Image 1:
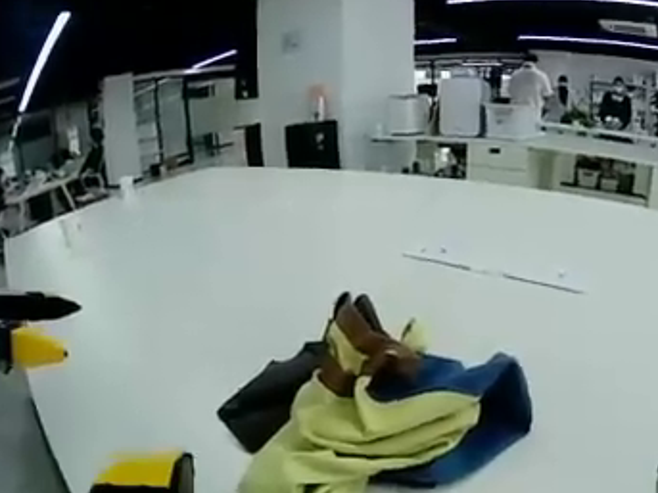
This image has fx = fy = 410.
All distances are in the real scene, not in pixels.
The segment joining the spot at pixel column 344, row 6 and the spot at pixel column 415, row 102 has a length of 0.96 m.
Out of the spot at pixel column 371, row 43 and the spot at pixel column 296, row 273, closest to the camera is the spot at pixel column 296, row 273.
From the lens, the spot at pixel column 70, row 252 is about 0.93 m away.
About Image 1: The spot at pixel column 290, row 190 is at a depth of 1.24 m.
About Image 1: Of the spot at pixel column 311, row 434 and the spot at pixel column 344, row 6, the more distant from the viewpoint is the spot at pixel column 344, row 6.
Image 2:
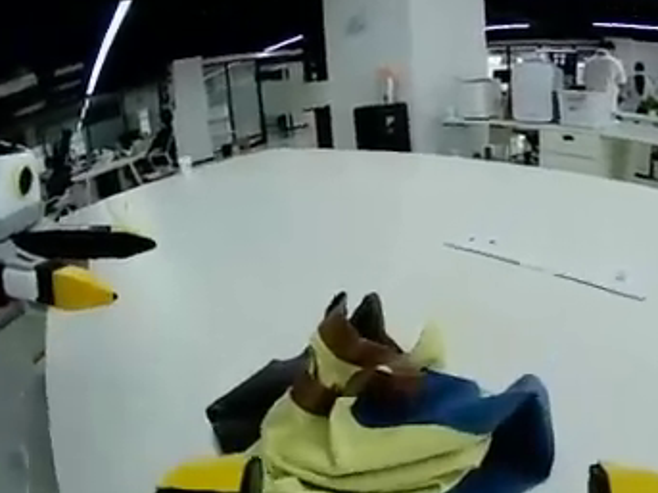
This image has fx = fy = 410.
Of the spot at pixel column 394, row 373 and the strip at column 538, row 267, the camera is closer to the spot at pixel column 394, row 373.
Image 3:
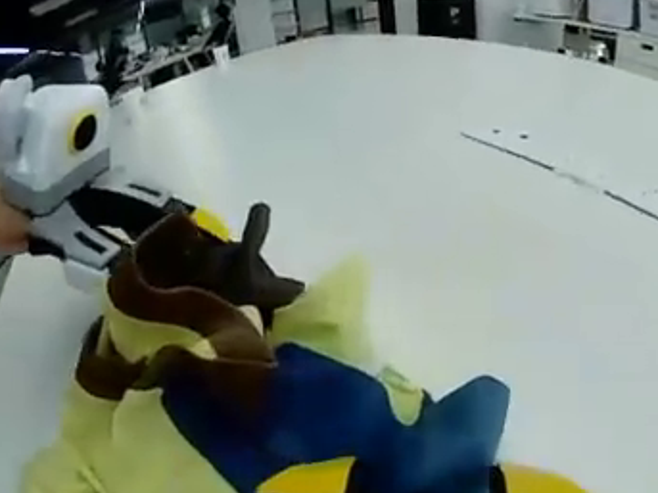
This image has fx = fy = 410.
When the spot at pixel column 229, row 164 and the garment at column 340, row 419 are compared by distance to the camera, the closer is the garment at column 340, row 419.
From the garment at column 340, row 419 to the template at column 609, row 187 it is 0.30 m.
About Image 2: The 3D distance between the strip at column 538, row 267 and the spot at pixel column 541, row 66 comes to 2.17 m.
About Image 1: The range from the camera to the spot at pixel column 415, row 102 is 2.66 m.
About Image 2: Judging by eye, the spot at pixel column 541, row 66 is 2.03 m from the camera.
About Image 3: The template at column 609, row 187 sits 0.29 m from the camera.
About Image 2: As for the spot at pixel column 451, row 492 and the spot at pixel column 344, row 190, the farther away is the spot at pixel column 344, row 190.
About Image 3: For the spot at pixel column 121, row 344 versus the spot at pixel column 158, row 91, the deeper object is the spot at pixel column 158, row 91.
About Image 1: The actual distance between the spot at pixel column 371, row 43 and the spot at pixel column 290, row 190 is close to 2.30 m.
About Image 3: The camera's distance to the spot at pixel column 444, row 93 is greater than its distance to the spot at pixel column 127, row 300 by 0.44 m.
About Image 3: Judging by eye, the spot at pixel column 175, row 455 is 0.12 m from the camera.
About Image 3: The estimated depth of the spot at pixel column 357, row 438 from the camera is 0.12 m.
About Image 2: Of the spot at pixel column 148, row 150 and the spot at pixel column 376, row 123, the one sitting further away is the spot at pixel column 148, row 150.
